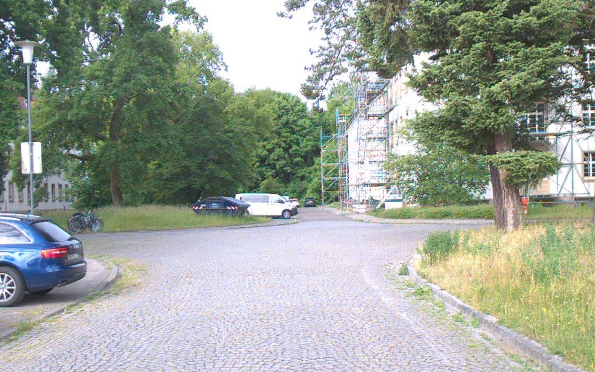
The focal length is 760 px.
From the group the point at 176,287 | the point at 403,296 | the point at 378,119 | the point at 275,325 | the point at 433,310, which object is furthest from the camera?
the point at 378,119

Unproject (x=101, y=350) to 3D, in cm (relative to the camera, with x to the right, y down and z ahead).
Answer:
(-211, 168, 815)

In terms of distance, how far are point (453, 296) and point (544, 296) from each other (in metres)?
2.38

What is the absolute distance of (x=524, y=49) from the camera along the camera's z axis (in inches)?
766

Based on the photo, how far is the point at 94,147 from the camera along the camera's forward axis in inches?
2818

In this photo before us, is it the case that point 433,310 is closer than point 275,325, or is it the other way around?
point 275,325

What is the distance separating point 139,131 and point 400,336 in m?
60.1

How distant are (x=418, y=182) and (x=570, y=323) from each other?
1642 inches

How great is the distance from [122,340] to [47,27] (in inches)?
951

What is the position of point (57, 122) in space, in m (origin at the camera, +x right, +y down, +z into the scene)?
(-18.83, -4.72, 59.75)

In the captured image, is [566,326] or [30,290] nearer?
[566,326]

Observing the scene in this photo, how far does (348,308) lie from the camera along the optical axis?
426 inches

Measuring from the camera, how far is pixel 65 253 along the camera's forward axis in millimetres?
12776

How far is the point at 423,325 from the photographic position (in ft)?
30.5

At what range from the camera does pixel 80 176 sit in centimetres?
7330

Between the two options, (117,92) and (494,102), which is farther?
(117,92)

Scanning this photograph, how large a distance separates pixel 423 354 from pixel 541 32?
13.9 metres

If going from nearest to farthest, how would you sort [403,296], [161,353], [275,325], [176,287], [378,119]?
[161,353] < [275,325] < [403,296] < [176,287] < [378,119]

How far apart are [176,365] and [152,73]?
63511 mm

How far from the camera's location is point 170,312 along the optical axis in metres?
11.0

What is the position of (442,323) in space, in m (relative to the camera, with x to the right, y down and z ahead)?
(1.84, 1.66, 9.60)

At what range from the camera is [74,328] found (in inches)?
394

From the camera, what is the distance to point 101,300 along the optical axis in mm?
13221
